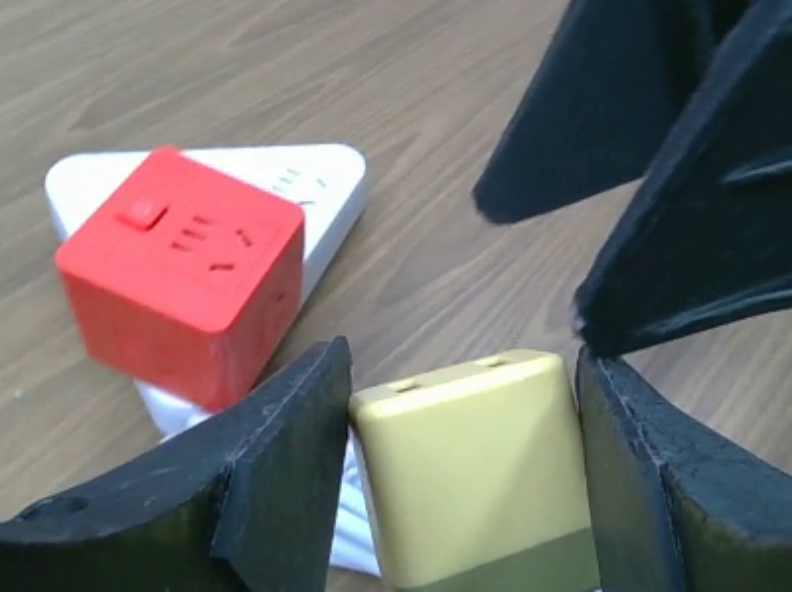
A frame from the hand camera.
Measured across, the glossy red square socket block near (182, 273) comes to 3.1in.
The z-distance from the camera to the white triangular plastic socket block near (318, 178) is 13.9in.
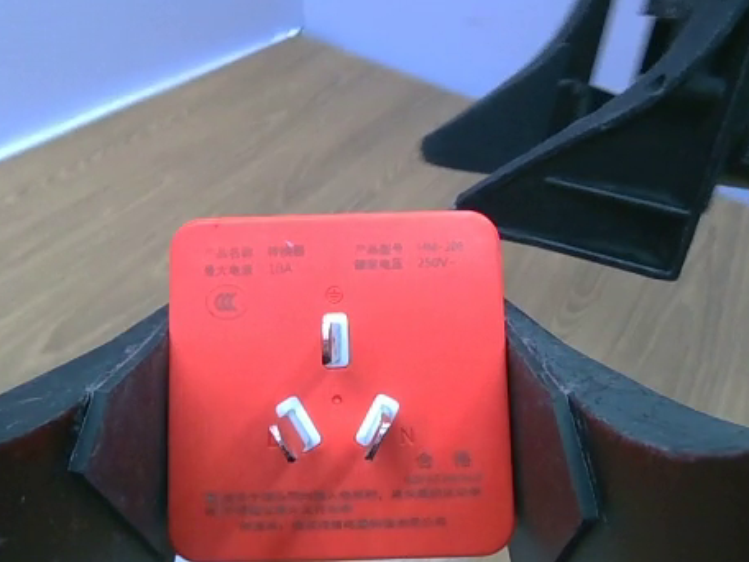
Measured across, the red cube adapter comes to 2.4in.
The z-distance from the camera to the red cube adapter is 4.4in.
